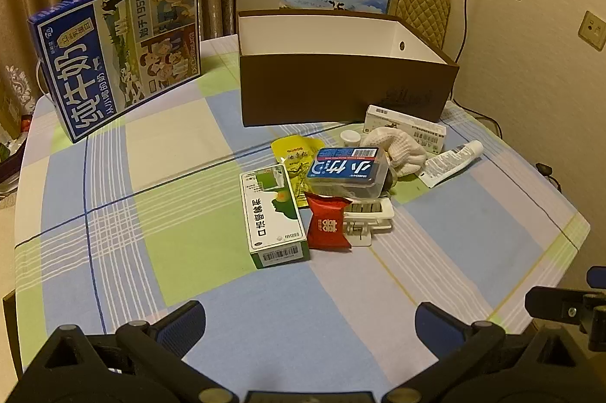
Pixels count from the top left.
1. Is the strip of image to the left of the tube wider than the strip to its right?
yes
2. With pixel columns counted from the left edge, is the tube's column minus the centre column positive or negative?
positive
